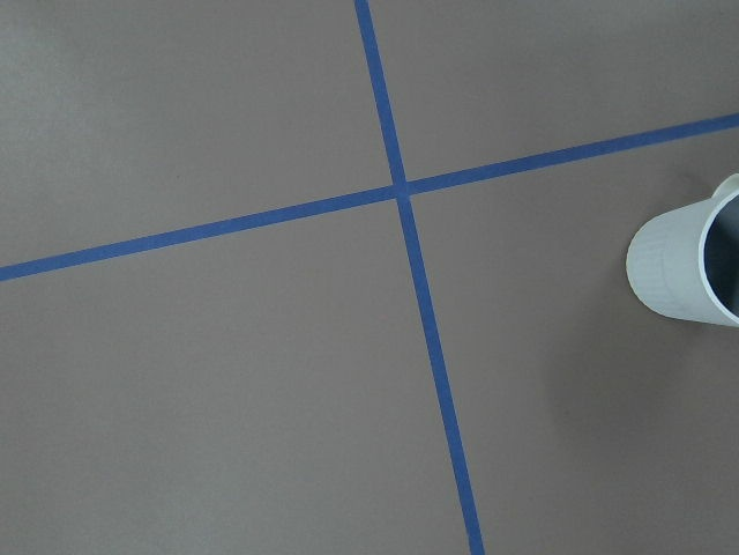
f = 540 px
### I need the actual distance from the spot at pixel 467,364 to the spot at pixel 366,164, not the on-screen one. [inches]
6.4 inches

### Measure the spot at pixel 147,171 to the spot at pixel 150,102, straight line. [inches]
2.0 inches

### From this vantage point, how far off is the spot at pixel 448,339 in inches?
15.3 inches

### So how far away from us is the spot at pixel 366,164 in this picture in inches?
15.4 inches

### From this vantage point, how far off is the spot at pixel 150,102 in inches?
15.5 inches

